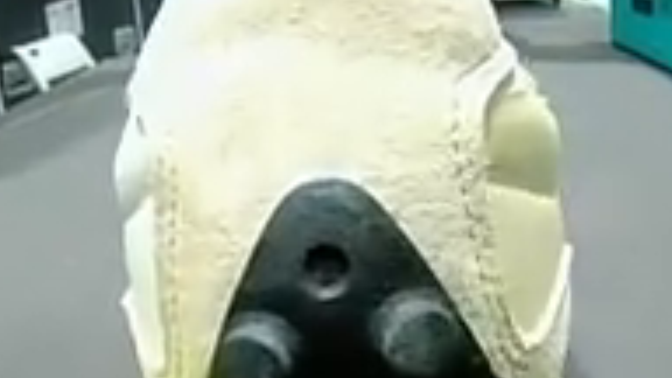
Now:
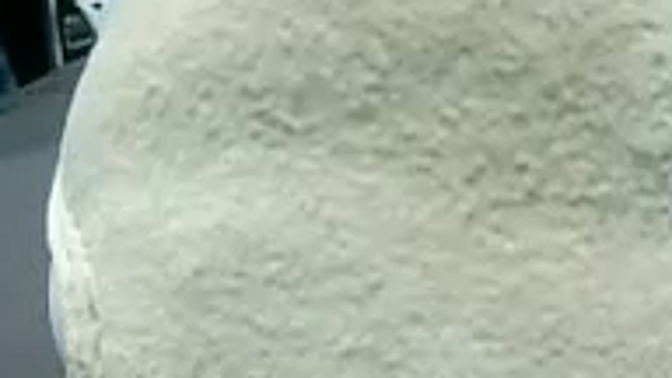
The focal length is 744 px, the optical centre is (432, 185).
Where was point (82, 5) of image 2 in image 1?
[19, 51]
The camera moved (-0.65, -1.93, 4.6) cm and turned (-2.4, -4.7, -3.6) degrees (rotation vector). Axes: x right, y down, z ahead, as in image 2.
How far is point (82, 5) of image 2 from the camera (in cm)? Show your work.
Same point in image 1: (19, 51)
Lens distortion: too large to triangulate
Depth ≈ 194.2 cm
